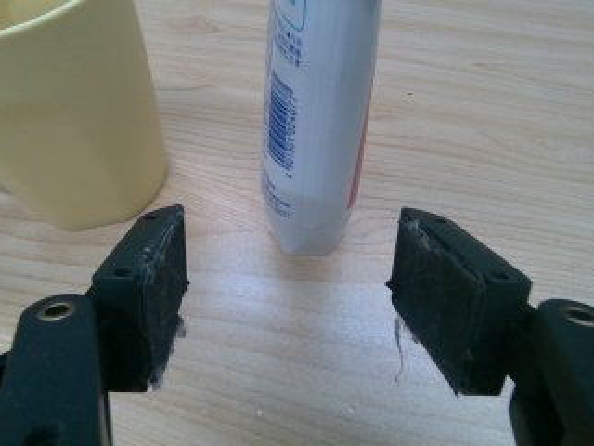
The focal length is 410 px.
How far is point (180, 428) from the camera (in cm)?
14.4
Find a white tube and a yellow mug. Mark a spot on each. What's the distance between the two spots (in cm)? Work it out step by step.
White tube: at (322, 43), depth ≈ 10.3 cm
Yellow mug: at (21, 71), depth ≈ 11.6 cm
Difference across the image ≈ 8.5 cm
Depth difference = 11.6 - 10.3 = 1.3 cm
Straight-line distance = sqrt(difference across the image^2 + depth difference^2) = sqrt(8.5^2 + 1.3^2) = 8.6 cm
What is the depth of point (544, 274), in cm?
16.8
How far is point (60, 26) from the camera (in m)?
0.11
